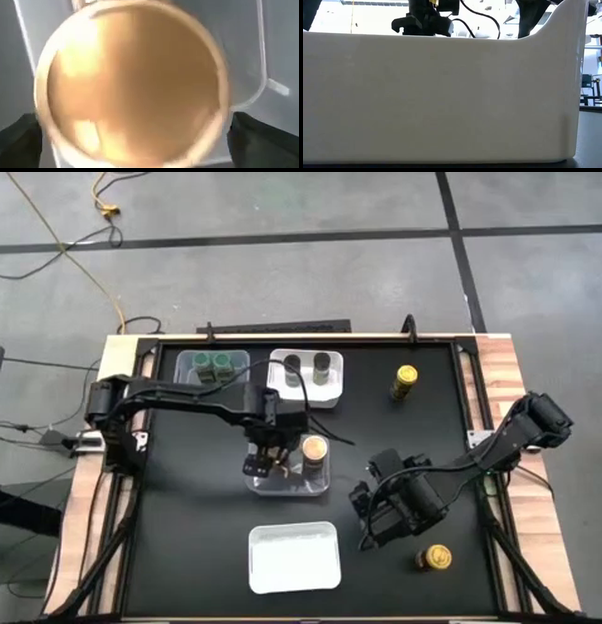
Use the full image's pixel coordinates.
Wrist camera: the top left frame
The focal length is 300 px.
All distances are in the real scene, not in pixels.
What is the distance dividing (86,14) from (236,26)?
14.6 centimetres

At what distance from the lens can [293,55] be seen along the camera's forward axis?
20.1 centimetres

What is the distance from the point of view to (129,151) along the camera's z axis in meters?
0.096

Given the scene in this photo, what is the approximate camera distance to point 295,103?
0.200 meters

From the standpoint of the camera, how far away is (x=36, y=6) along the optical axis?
192 mm

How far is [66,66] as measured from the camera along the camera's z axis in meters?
0.090

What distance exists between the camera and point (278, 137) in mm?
89

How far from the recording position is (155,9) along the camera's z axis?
0.090m

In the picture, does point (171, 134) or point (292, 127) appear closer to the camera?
point (171, 134)

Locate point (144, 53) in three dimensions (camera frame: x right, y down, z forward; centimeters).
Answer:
(-0.2, -0.9, 9.1)

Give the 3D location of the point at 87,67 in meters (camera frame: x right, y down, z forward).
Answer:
(-0.019, -0.005, 0.091)

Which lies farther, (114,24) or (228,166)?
(228,166)

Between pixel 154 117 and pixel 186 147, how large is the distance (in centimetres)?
1.4

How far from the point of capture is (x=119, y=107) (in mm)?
93

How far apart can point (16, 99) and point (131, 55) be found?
0.152 metres

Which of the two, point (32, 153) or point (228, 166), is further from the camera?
point (228, 166)
